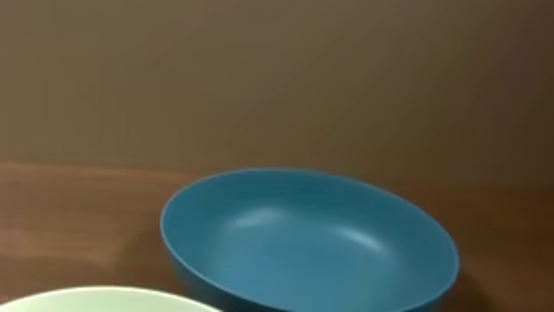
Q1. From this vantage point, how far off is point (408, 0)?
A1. 0.597 metres

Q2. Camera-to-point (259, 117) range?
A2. 0.623 metres

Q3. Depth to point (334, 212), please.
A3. 0.531 metres

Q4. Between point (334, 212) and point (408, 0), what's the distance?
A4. 0.208 metres

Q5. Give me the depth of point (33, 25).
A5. 0.554 metres

